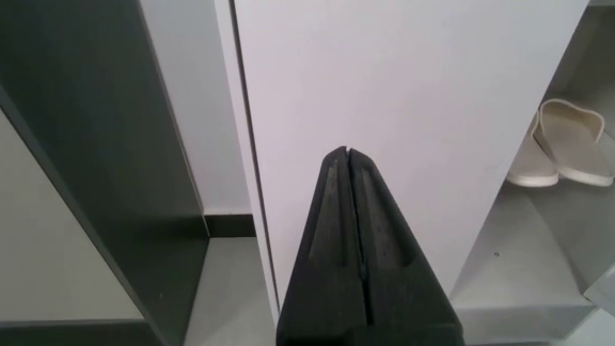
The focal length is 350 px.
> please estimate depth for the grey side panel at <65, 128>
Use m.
0.347 m
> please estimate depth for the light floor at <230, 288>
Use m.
0.708 m
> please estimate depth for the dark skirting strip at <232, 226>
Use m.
0.775 m
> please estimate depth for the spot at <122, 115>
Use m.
0.440 m
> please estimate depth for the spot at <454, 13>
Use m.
0.237 m
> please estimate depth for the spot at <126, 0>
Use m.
0.452 m
